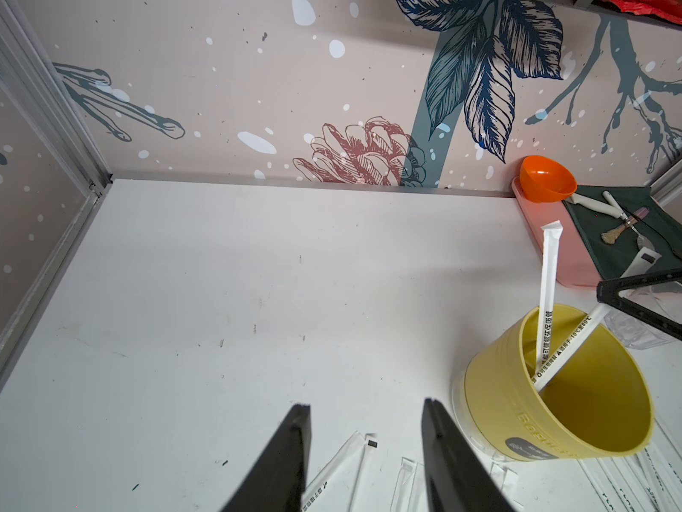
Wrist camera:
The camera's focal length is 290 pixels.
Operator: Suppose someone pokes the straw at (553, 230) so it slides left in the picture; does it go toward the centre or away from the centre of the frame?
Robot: toward the centre
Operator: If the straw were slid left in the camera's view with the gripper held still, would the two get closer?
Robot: yes
